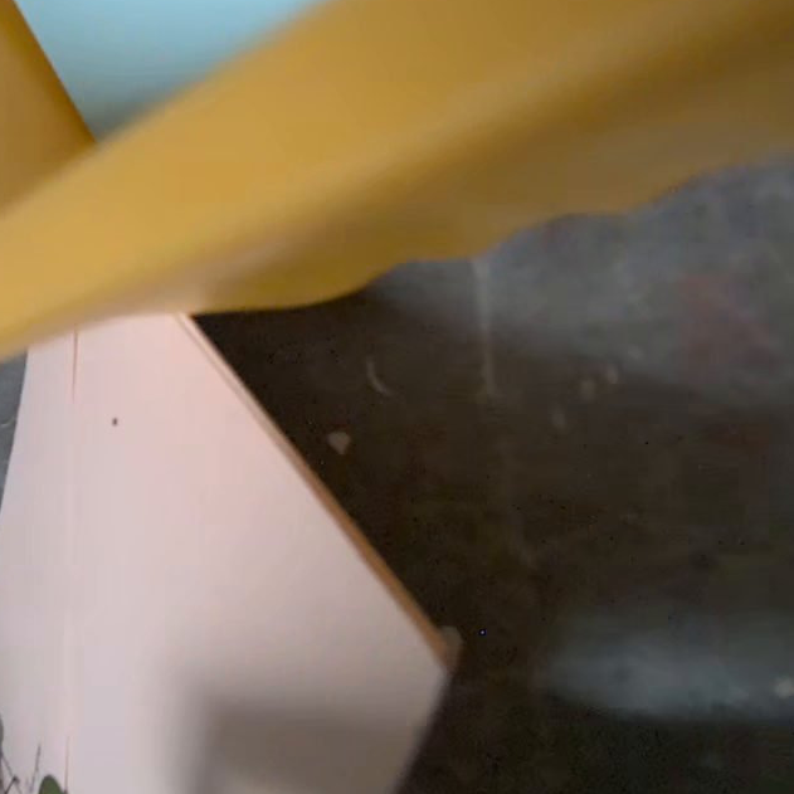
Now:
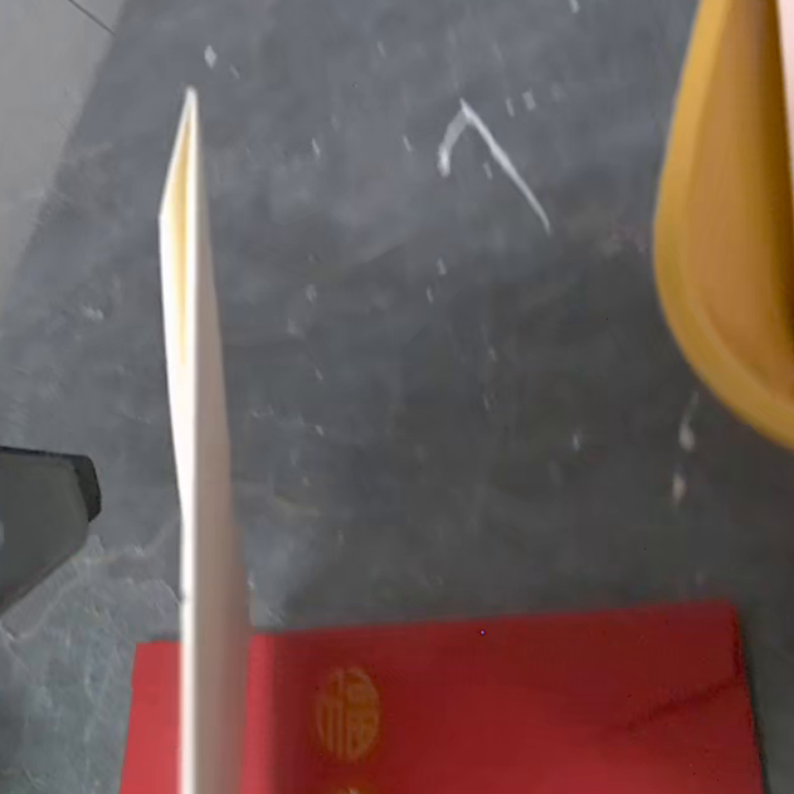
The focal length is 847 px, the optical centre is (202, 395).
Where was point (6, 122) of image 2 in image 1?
out of view
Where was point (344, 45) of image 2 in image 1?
out of view
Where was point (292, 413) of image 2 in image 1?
out of view
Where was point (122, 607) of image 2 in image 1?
out of view
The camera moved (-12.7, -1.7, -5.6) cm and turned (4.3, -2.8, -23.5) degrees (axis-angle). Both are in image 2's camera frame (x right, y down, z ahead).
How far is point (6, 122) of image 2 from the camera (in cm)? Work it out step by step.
Same point in image 1: out of view, so can't triangulate
Depth ≈ 64.4 cm
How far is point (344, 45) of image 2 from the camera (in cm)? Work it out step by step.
Same point in image 1: out of view, so can't triangulate
Depth ≈ 36.6 cm
